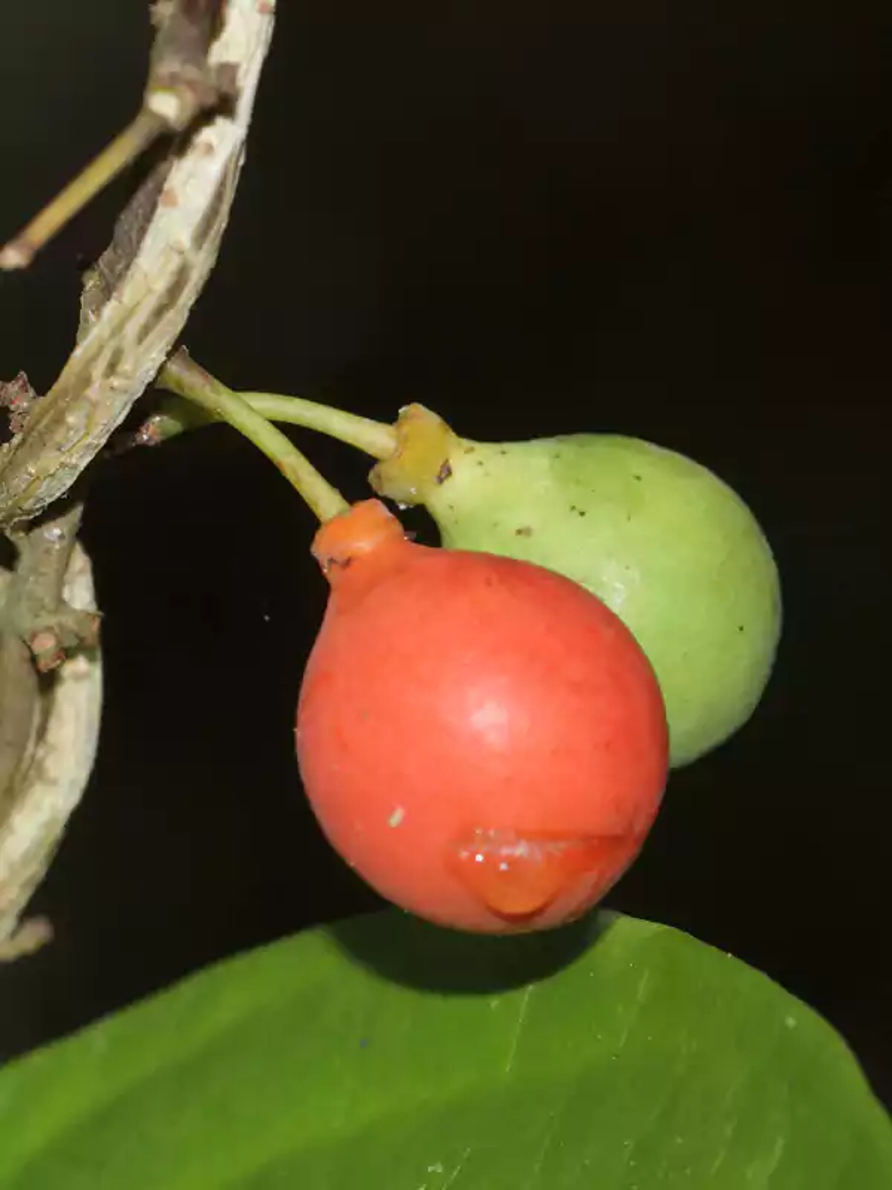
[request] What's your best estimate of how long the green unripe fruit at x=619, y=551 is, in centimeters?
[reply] 1.2 cm
